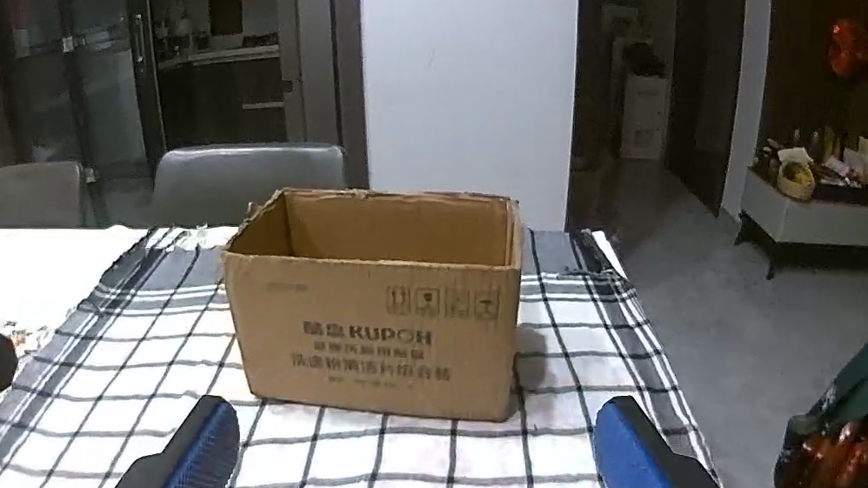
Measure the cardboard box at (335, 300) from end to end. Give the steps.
Real size ≈ 23.0 cm
Edges: (228, 296), (518, 309)
Apparent size = sqrt((518 - 228)^2 + (309 - 296)^2) = 290 px
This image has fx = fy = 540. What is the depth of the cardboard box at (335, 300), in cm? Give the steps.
Depth = focal length * real size / apparent size = 540 * 23.0 / 290 = 42.8 cm
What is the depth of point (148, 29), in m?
1.50
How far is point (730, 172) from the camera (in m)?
2.46
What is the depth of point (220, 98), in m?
3.44
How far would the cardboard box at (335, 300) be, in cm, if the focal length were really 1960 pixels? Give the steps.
Depth = focal length * real size / apparent size = 1960 * 23.0 / 290 = 155.4 cm
